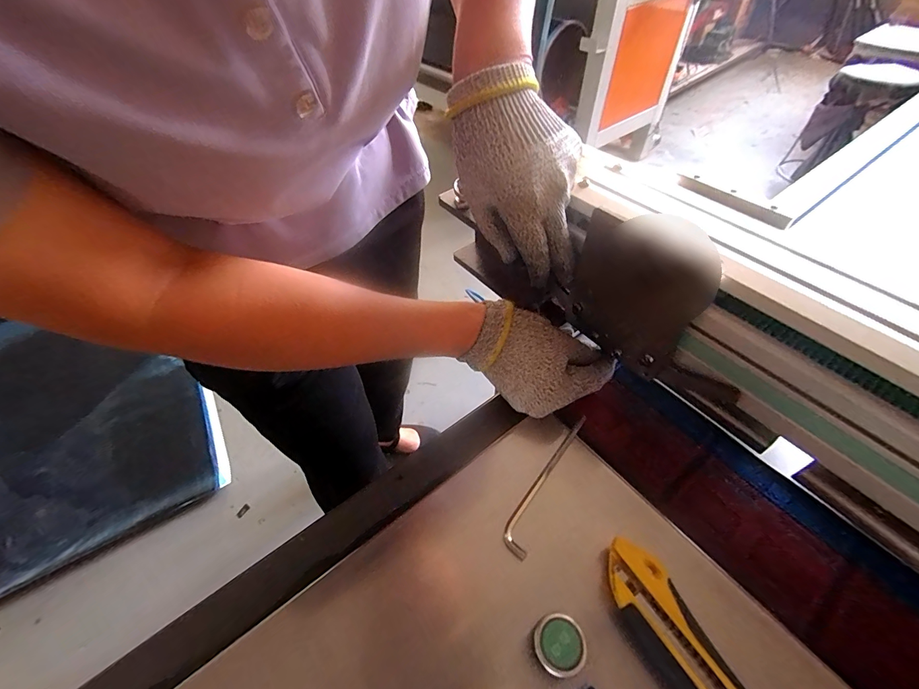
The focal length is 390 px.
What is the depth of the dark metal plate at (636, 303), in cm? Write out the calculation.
Endpoints: (647, 214), (647, 378)
Real span ≈ 12.7 cm
Span in pixels = 378 − 214 = 164 px
Distance = focal length × real span / span in pixels = 390 × 12.7 / 164 = 30.2 cm
